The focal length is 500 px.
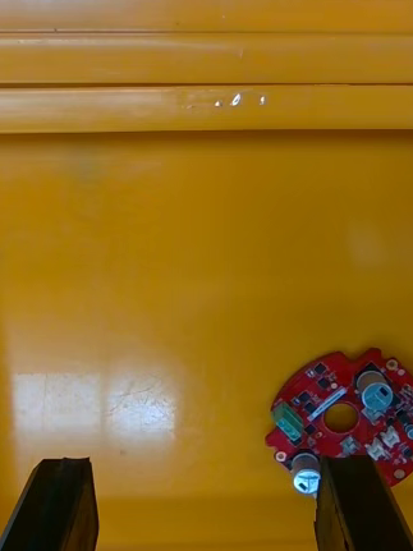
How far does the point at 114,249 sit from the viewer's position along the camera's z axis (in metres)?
0.26

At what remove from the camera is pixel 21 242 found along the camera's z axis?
0.832 feet

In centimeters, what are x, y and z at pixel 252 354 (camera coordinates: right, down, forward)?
(2.5, 4.3, 28.2)

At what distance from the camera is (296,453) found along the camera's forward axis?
0.30 meters

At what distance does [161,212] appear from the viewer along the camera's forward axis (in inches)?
9.80

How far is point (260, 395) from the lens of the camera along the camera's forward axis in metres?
0.29

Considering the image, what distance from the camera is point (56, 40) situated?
162 mm

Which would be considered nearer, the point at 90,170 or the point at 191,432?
the point at 90,170

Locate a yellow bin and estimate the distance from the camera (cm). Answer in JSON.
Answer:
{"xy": [171, 260], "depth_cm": 25.9}

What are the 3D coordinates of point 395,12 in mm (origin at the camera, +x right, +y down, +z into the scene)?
(85, -118, 215)

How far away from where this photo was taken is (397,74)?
16.6cm

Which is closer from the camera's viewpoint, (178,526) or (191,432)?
(191,432)

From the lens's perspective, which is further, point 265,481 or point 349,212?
point 265,481

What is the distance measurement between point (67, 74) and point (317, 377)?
0.20 metres

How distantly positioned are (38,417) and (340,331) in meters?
0.18

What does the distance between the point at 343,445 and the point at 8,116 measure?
24.6cm

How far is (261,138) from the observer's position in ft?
0.77

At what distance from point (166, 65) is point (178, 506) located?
26.7cm
